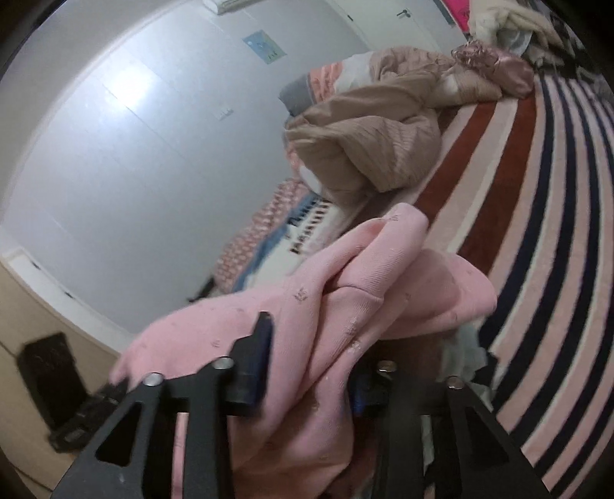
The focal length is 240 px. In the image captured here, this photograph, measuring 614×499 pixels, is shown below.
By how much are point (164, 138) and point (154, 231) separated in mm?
779

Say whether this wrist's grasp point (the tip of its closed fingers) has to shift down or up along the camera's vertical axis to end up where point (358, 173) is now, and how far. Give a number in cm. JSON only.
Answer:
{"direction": "up", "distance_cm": 22.4}

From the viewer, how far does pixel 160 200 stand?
5.383 feet

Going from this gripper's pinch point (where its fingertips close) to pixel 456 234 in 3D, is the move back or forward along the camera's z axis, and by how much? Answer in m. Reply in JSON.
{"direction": "forward", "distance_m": 0.237}

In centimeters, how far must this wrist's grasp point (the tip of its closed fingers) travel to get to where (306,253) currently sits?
49.4

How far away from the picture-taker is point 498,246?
0.294 metres

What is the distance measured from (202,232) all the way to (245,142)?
34.16 inches

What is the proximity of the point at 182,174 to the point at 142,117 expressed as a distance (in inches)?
25.98

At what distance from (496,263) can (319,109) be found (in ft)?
1.499

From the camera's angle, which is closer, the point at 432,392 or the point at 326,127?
the point at 432,392

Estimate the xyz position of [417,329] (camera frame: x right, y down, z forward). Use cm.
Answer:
(5.8, 3.5, 10.5)

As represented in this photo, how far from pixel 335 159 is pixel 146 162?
1790mm

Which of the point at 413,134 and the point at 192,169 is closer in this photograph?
the point at 413,134

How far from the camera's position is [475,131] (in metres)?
0.455

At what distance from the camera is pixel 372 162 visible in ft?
1.446

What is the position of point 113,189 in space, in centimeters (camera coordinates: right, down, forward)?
(-153.0, -58.2, 139.6)

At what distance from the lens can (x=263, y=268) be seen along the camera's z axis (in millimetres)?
711

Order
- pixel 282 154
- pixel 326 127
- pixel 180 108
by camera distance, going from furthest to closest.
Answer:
pixel 282 154, pixel 180 108, pixel 326 127

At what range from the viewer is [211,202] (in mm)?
1855

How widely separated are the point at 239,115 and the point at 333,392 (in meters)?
2.205

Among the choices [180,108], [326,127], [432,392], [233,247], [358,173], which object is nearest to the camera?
[432,392]

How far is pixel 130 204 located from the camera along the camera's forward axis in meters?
1.513

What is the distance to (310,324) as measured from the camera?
0.087m

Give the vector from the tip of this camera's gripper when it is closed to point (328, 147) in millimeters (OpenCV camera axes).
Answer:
(50, -256, 289)

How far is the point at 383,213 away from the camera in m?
0.513

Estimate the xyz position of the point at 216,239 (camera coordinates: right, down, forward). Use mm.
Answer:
(-745, -184, 1967)

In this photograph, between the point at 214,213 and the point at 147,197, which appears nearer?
the point at 147,197
